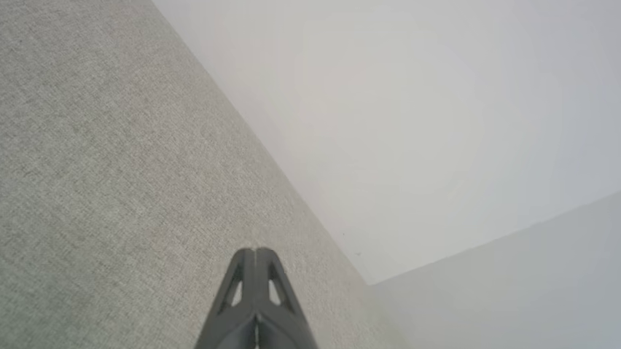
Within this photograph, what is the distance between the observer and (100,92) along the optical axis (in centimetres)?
21.9

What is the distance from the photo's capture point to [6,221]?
0.431 ft

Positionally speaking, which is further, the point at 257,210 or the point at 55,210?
the point at 257,210

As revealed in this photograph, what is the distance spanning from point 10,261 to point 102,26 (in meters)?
0.206

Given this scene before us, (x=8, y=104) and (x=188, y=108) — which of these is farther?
(x=188, y=108)

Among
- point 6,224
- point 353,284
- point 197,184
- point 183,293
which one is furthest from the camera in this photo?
point 353,284

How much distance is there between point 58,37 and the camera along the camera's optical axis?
8.35 inches

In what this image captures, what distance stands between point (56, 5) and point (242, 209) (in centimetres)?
19.9

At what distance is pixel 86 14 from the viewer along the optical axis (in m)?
0.253

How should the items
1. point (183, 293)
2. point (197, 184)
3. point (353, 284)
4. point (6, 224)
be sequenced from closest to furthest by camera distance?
point (6, 224)
point (183, 293)
point (197, 184)
point (353, 284)

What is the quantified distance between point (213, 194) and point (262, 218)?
2.34 inches

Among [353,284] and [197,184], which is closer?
[197,184]

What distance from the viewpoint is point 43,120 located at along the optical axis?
0.170 meters

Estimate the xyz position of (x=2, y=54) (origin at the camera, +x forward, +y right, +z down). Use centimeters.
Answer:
(16.9, -16.2, -6.5)

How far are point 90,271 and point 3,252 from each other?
0.123ft

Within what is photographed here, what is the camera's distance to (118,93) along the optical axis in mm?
234

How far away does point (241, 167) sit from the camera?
0.333 m

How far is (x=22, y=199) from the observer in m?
0.142

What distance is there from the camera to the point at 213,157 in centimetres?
30.0

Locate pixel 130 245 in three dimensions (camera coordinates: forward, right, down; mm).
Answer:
(179, -97, 38)

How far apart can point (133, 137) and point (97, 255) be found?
0.299 ft

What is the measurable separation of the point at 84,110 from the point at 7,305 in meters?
0.122

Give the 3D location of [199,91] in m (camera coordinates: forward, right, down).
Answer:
(0.344, -0.109, -0.081)
